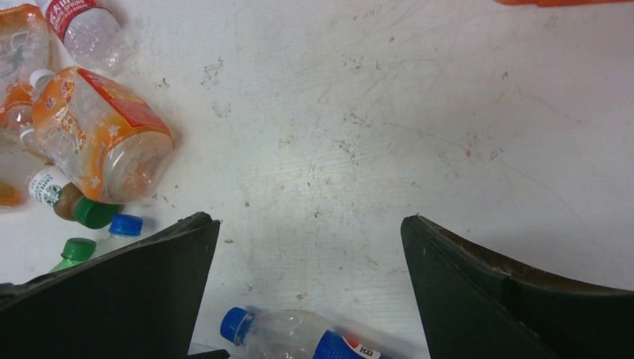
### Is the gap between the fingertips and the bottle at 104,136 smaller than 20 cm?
no

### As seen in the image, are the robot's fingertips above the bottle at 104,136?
No.

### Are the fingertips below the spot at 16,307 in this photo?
No.

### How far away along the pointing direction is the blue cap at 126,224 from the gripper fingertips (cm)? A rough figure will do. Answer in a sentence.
Only counting the approach direction, the blue cap at 126,224 is forward of the fingertip plane by 10 cm.

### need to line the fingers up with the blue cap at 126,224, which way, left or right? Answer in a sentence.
The lateral correction needed for the blue cap at 126,224 is to the left.

